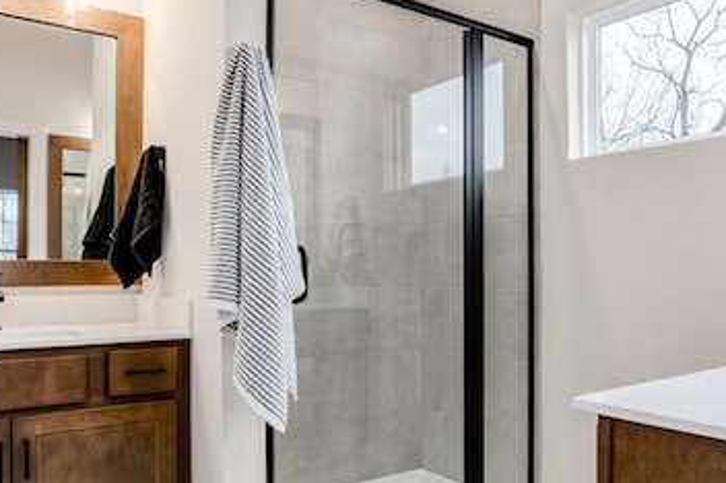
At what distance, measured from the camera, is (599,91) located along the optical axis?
2.73 meters

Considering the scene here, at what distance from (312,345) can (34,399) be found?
125 cm

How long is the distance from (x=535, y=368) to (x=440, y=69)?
4.41 ft

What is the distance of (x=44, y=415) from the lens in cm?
197

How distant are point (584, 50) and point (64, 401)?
227 cm

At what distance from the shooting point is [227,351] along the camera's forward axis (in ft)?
6.35

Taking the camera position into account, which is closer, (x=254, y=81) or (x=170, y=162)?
(x=254, y=81)

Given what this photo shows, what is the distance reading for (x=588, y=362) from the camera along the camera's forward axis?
101 inches

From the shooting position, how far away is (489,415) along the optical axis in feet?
9.09

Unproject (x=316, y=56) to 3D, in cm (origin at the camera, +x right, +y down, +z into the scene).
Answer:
(-19, -78, 302)

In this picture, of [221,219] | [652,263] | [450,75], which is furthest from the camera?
[450,75]

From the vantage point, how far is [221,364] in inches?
76.2

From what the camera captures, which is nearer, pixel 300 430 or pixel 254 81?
pixel 254 81

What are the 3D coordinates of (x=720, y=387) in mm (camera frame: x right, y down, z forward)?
(605, 245, 1075)

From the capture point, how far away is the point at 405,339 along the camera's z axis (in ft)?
10.3

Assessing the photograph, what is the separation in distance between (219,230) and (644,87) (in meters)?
1.72

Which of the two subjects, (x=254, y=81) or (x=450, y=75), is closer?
(x=254, y=81)

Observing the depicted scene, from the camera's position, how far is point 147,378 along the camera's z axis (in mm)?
2123

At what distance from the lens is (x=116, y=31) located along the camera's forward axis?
8.84ft

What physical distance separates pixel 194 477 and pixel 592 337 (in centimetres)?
153

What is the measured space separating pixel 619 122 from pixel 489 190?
587 mm

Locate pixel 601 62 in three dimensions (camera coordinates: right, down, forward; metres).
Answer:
(0.97, -0.72, 2.73)

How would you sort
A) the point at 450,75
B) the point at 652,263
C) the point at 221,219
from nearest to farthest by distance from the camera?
the point at 221,219 < the point at 652,263 < the point at 450,75
